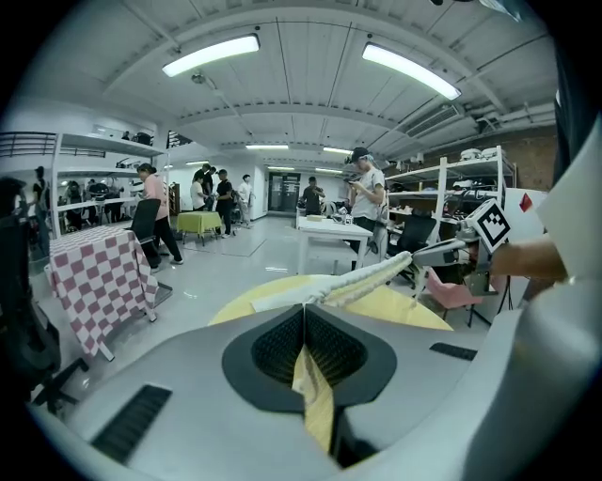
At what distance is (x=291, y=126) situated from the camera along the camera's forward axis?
10.326 ft

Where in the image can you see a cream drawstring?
(311,391)

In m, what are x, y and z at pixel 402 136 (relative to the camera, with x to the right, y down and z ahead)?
(2.513, -2.511, 2.686)

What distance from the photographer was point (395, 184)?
10.804 feet

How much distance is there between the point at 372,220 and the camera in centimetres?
145.7

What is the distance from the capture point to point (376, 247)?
167.0 centimetres

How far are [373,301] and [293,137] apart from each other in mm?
4773

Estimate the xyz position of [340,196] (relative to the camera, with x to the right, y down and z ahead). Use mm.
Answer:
(1521, -1548, 5317)

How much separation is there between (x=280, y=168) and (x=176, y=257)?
451.1 cm

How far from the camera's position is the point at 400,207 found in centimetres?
319.0

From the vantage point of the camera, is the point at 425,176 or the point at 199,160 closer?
the point at 425,176

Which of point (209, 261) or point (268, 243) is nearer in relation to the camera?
point (209, 261)

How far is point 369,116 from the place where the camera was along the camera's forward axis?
222.2cm

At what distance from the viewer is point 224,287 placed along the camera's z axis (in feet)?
4.938

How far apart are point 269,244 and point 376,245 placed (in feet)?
7.236

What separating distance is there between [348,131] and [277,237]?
3396mm

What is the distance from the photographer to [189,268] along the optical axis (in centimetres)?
176.5

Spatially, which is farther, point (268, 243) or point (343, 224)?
point (268, 243)
